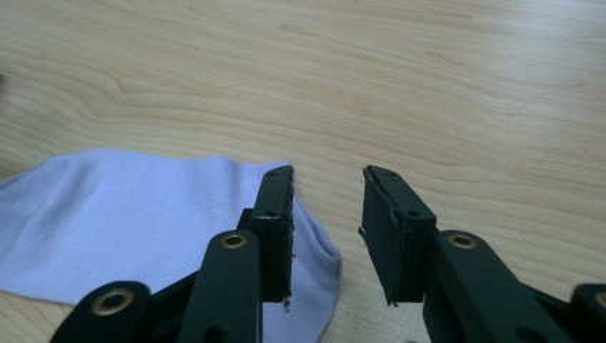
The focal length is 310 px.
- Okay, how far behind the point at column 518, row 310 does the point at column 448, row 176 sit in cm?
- about 11.2 cm
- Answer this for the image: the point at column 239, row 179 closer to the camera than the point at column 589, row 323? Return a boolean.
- false
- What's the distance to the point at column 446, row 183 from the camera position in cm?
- about 15.8 cm
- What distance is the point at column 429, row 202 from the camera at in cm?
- about 15.3 cm
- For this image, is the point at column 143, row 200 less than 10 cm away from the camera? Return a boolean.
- false
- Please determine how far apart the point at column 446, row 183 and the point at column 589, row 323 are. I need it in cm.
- about 11.1 cm
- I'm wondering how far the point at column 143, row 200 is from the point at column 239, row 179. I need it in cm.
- about 5.0 cm
